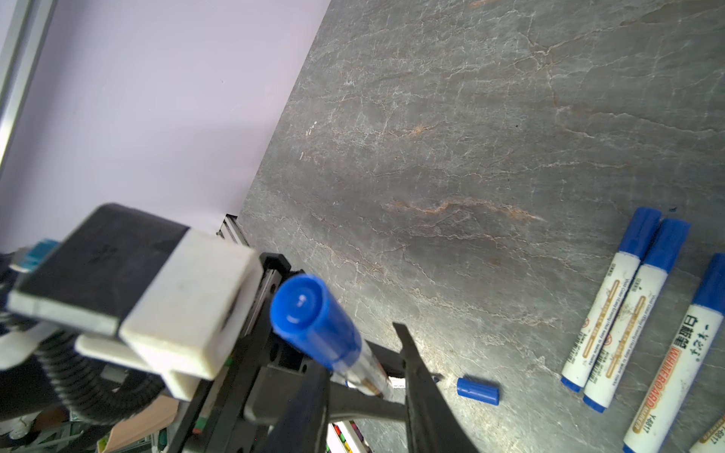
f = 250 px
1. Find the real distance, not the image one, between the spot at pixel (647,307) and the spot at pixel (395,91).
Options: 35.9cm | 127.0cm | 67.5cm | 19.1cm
35.9cm
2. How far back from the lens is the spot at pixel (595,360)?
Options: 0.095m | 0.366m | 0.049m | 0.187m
0.187m
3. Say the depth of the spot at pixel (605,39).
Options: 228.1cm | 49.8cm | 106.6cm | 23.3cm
23.3cm
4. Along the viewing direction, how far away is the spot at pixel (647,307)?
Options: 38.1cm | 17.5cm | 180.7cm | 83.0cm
17.5cm
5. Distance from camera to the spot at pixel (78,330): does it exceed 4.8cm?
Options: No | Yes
Yes
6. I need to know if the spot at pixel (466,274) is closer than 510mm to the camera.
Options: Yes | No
Yes
